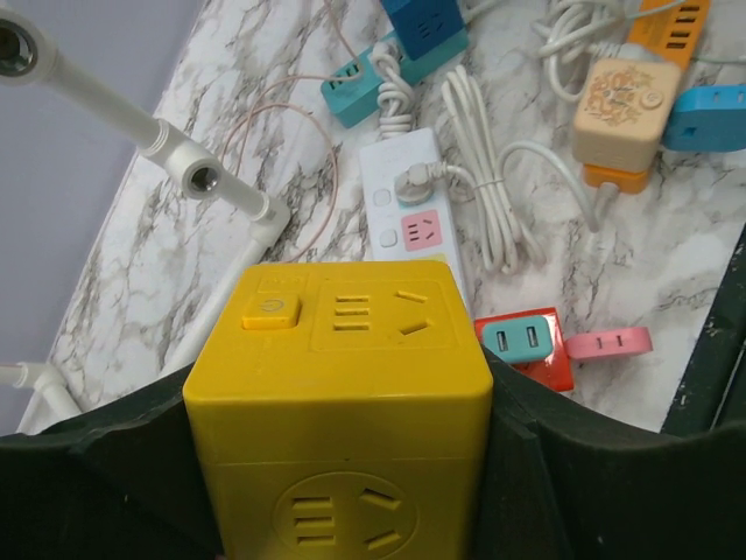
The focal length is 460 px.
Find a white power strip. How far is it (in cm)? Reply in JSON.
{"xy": [417, 232], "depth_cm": 41.3}
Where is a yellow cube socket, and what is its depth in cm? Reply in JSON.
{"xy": [338, 387], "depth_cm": 8.4}
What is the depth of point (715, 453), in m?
0.038
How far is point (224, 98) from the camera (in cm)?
60.4
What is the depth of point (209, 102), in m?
0.614
